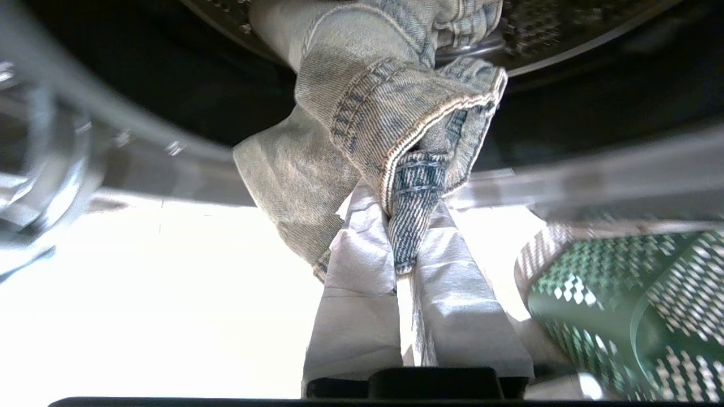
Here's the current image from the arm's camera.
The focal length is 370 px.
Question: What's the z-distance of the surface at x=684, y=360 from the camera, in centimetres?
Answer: 47.7 centimetres

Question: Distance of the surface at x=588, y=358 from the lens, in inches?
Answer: 22.5 inches

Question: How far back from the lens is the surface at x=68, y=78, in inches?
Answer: 7.8 inches

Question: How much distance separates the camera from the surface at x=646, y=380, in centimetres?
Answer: 48.4 centimetres

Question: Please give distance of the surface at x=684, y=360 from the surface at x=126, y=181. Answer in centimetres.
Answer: 68.2 centimetres

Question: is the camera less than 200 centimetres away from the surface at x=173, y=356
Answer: Yes

